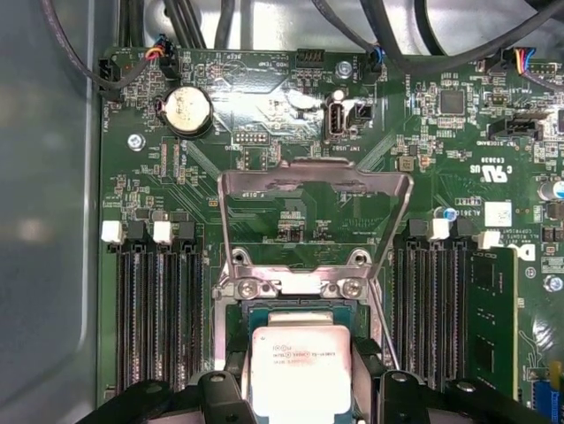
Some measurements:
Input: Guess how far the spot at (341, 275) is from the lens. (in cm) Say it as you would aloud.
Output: Fifteen centimetres
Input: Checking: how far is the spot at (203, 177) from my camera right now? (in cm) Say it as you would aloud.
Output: Sixteen centimetres
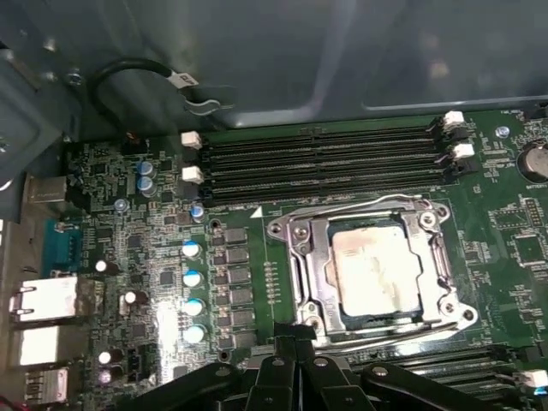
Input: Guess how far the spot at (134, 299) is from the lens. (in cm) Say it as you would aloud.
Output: Sixteen centimetres
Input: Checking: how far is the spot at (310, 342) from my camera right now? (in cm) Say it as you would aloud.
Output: Fourteen centimetres
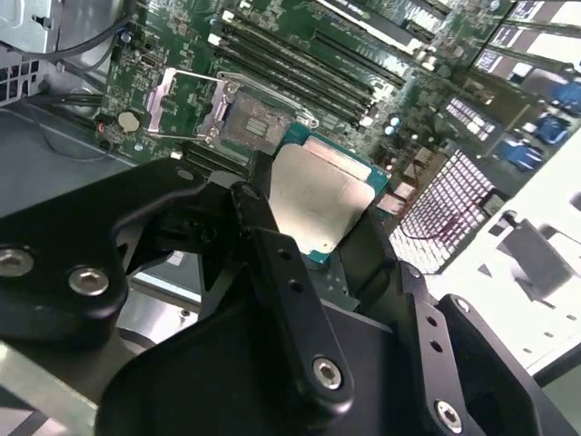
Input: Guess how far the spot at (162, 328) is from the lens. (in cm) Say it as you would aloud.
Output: Forty-three centimetres
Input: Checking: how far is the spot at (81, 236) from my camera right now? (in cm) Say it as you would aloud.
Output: Seven centimetres
